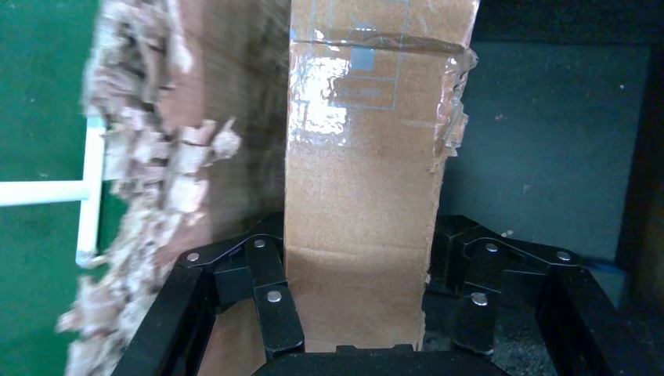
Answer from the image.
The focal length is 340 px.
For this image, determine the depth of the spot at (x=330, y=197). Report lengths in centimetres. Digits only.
11.5

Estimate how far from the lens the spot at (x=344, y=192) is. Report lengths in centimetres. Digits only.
11.4

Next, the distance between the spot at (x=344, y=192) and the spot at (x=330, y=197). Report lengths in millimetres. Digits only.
5

